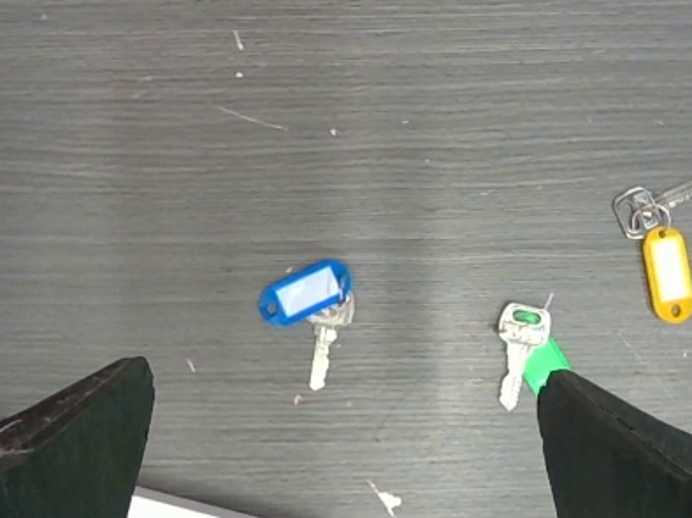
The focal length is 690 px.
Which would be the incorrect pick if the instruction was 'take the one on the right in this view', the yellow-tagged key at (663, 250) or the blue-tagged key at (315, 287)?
the blue-tagged key
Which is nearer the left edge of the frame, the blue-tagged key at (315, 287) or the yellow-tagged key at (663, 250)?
the blue-tagged key
